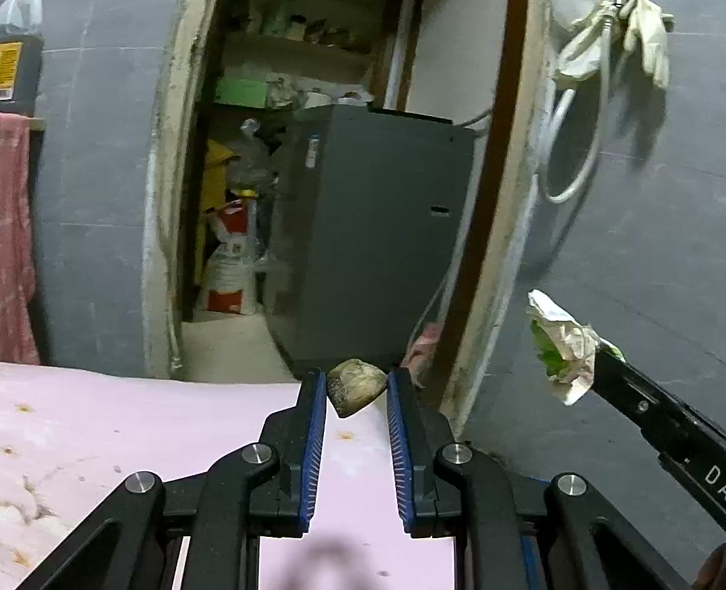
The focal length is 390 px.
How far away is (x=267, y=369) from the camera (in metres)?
1.26

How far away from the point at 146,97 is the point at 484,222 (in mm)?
759

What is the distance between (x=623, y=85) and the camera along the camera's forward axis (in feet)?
1.97

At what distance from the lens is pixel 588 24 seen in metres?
0.54

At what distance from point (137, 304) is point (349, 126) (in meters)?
0.69

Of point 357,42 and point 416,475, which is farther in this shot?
point 357,42

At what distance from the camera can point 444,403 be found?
997mm

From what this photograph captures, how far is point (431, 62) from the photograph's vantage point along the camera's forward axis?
4.743 ft

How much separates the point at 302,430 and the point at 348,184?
0.99 metres

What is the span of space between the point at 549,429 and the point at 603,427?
15.9 centimetres

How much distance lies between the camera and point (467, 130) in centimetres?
111.3

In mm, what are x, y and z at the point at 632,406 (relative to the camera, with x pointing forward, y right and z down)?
(130, 115, 49)

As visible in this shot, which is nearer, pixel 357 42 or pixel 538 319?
pixel 538 319

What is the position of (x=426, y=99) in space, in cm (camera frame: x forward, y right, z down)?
(148.6, 28.0, -83.8)

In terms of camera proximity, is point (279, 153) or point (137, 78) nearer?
point (137, 78)

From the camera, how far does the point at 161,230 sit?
0.58m

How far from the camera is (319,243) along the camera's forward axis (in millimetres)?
1056

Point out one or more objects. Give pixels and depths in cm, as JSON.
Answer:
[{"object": "pink table", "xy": [112, 442], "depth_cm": 22.9}]
